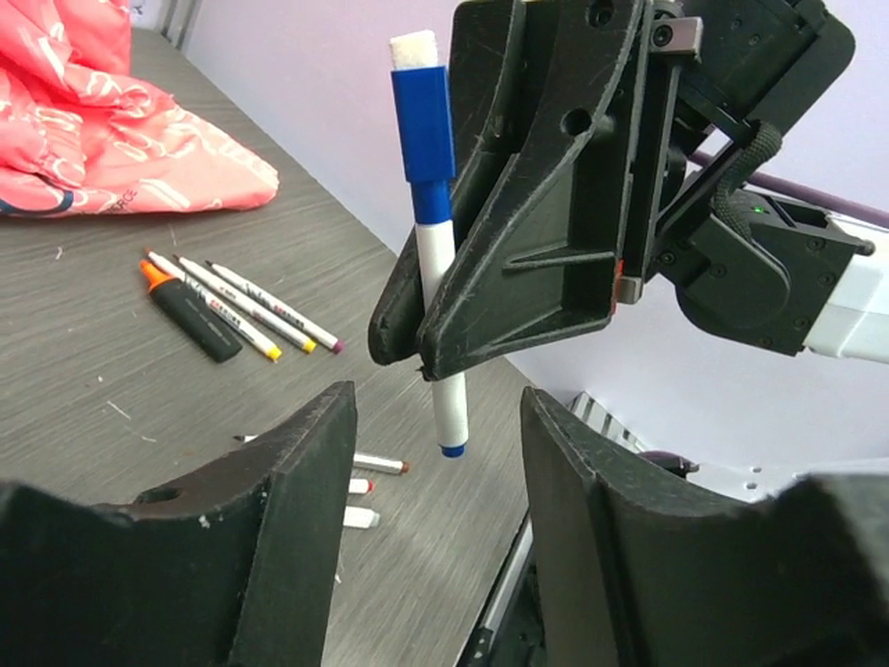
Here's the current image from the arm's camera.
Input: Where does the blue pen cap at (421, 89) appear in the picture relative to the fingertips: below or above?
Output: Above.
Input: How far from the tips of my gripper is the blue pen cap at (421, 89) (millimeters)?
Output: 77mm.
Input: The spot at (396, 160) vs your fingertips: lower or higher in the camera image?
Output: Higher.
